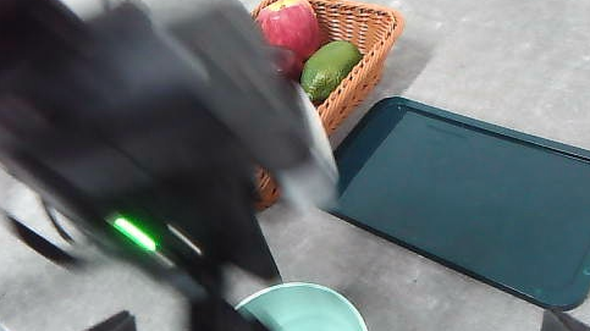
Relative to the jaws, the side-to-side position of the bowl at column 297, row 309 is 3.2 cm to the left.
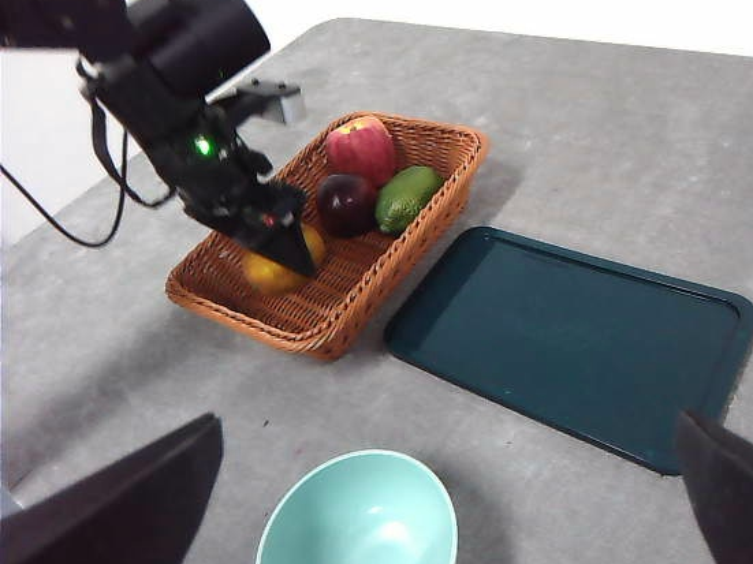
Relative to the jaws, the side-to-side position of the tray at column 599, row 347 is 11.6 cm to the right.
